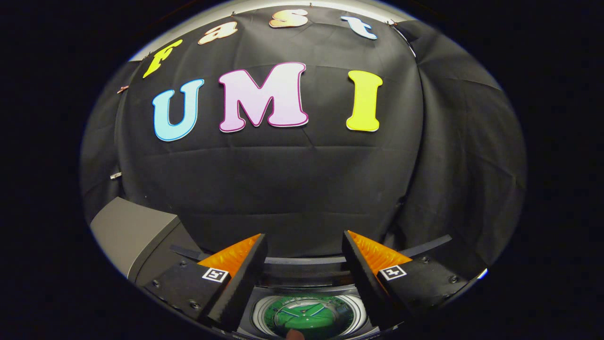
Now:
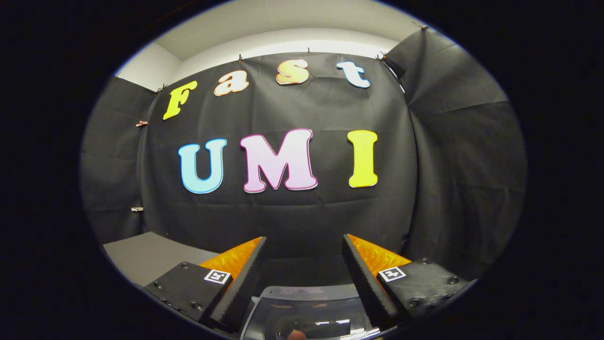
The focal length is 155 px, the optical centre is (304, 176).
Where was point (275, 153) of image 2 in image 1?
[259, 86]
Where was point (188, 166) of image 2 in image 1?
[162, 114]
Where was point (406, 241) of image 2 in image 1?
[402, 204]
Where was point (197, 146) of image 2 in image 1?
[172, 91]
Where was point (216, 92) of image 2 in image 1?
[200, 42]
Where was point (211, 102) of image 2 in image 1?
[193, 50]
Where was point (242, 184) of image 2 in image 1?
[218, 124]
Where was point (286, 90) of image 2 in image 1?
[279, 32]
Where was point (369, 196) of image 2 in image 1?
[368, 144]
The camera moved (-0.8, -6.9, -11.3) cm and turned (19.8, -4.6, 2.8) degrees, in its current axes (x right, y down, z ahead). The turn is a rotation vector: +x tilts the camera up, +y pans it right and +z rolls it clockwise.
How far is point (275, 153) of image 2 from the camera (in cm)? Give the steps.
Match in image 1: (259, 86)
Lens distortion: too large to triangulate
Depth ≈ 70.2 cm
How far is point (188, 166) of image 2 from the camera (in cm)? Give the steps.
Match in image 1: (162, 114)
Lens distortion: too large to triangulate
Depth ≈ 69.0 cm
